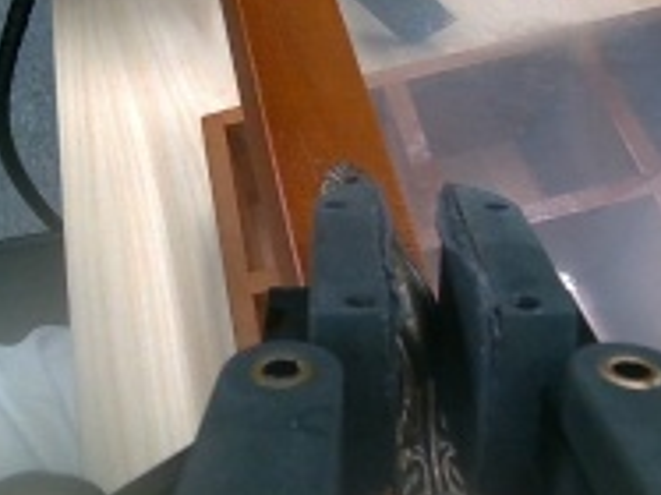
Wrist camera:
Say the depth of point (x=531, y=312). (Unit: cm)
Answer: I'd estimate 7.7 centimeters.
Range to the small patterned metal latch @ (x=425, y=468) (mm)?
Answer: I'd say 95 millimeters.
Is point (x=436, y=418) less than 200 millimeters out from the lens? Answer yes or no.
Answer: yes
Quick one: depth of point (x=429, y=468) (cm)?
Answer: 9.5 centimeters or so.
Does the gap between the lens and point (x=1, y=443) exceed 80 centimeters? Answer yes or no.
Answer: no
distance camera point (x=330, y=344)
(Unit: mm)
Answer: Maybe 79 millimeters.
